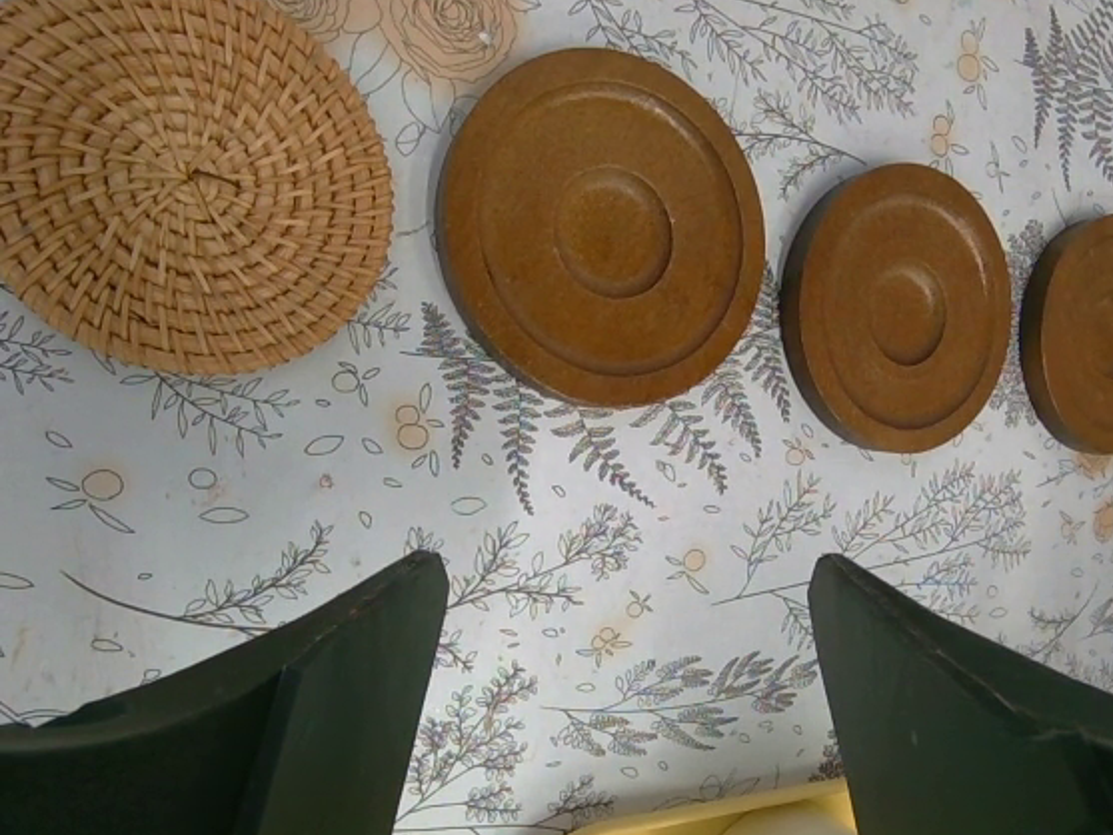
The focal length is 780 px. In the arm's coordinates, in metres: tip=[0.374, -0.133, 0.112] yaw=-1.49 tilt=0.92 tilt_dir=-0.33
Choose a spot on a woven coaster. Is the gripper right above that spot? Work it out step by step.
Woven coaster: at (196, 172)
Where the gripper would land: (478, 515)
Offset right in the picture: about -0.074 m
Offset up in the picture: about 0.091 m
Picture right, in the arm's axes = (cos(yaw), sin(yaw)) = (cos(-1.49), sin(-1.49)) = (0.081, -0.997)
Picture up, in the arm's axes = (-sin(yaw), cos(yaw)) = (0.997, 0.081)
Move = offset right * picture right + offset up * picture up = -0.074 * (0.081, -0.997) + 0.091 * (0.997, 0.081) = (0.085, 0.081) m
New position = tip + move = (0.374, -0.133) + (0.085, 0.081) = (0.459, -0.052) m
Length of the move = sqrt(0.085^2 + 0.081^2) = 0.117 m
Lined up (within 0.02 m)? 0.117 >= 0.02, so no
